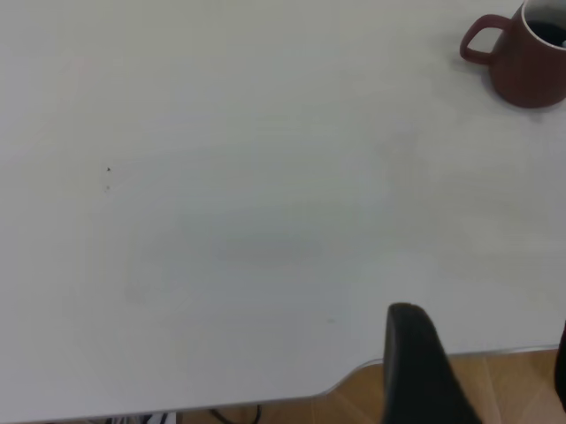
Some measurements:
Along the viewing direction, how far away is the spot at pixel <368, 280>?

approximately 49.5 cm

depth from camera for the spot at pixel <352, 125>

approximately 56.9 cm

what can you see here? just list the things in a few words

a mug, a white table, dark gripper fingers, brown floor

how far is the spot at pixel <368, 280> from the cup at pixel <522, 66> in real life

approximately 25.7 cm

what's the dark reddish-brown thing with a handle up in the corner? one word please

mug

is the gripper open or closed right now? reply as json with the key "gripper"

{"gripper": "open"}

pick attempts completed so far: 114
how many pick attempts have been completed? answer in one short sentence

114 pick attempts have been completed so far.

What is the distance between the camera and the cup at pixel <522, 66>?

approximately 52.9 cm

